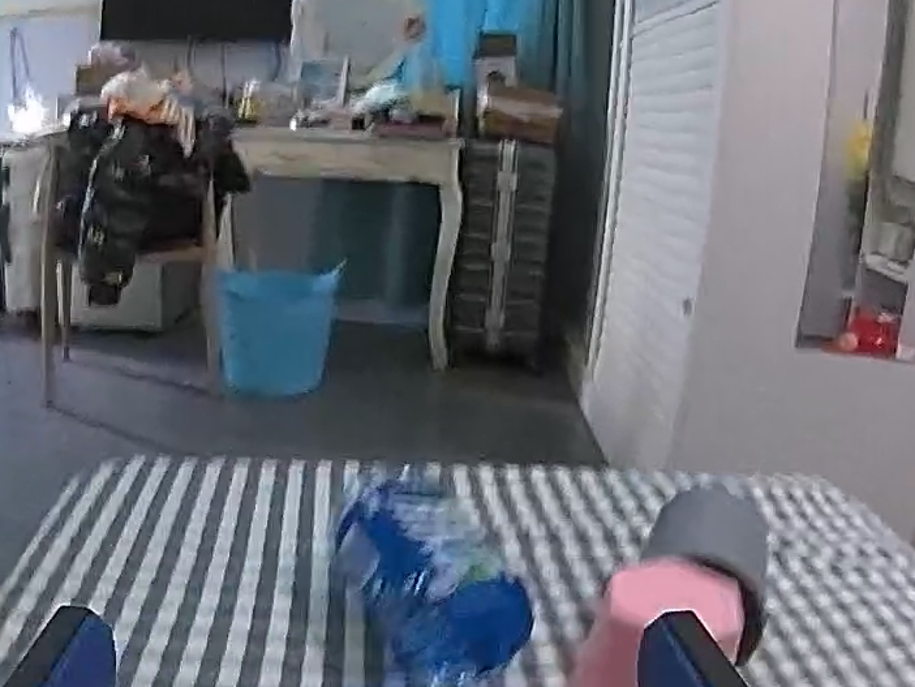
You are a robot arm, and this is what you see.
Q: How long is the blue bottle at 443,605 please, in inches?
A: 4.2
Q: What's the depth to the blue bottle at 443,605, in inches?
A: 12.7
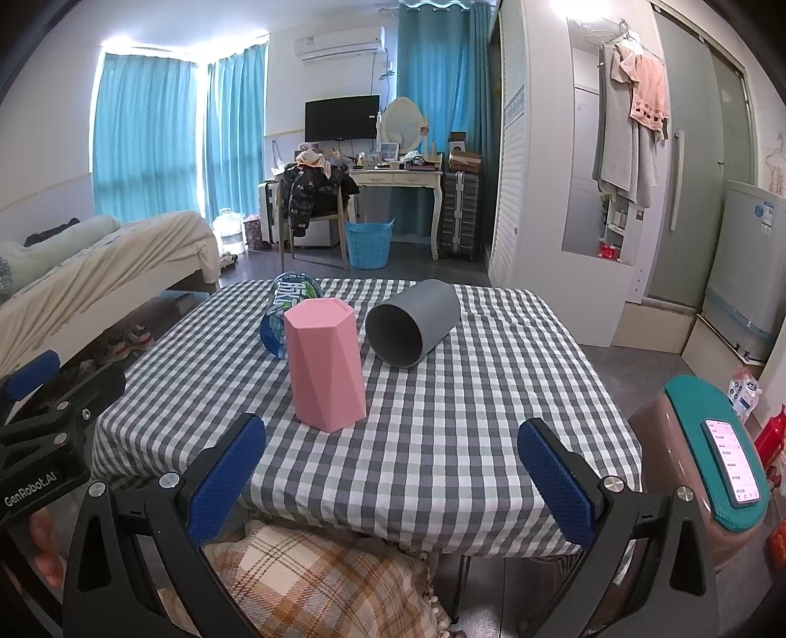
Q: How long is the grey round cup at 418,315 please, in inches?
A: 4.4
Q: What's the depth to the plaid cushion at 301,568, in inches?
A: 5.9
